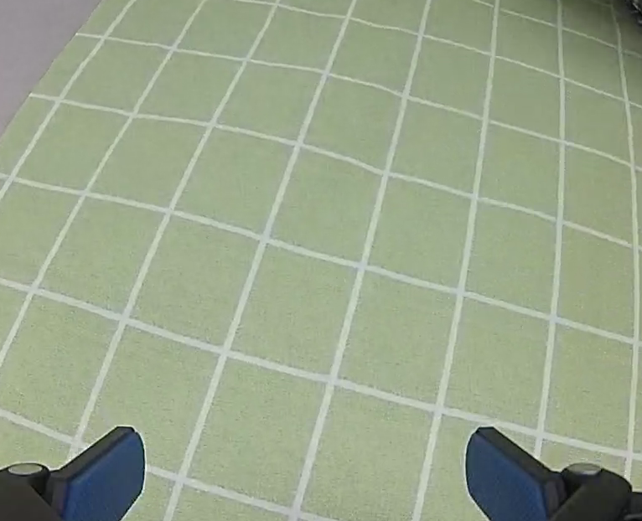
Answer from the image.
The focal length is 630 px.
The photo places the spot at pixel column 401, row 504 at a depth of 7.5 inches.
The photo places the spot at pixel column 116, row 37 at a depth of 11.4 inches.
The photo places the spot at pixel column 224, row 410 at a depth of 8.0 inches.
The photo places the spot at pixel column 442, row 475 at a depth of 7.8 inches.
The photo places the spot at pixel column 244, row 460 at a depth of 7.7 inches.
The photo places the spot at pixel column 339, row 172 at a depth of 10.0 inches.
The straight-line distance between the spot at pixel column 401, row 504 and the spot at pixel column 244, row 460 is 2.1 inches.
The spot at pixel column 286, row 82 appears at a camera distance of 10.9 inches.
